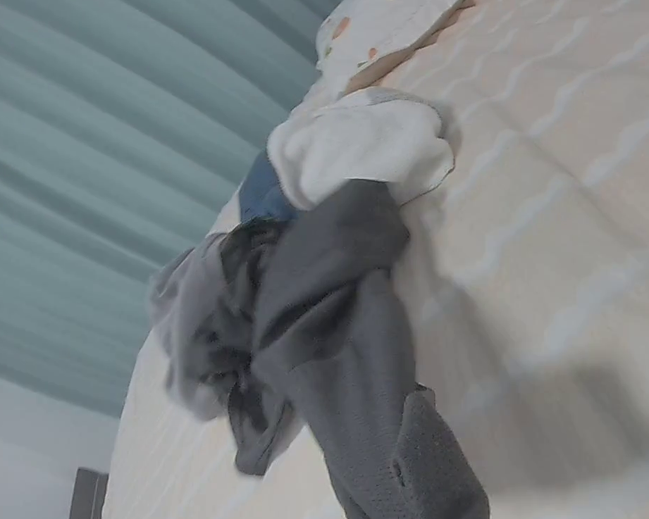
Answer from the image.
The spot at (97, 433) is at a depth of 2.50 m.
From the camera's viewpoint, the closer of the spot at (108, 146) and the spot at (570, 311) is the spot at (570, 311).
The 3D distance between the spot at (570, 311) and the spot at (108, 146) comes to 1.81 m.
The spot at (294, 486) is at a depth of 0.27 m.
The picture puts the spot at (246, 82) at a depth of 1.43 m.
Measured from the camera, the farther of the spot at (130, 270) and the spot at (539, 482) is the spot at (130, 270).
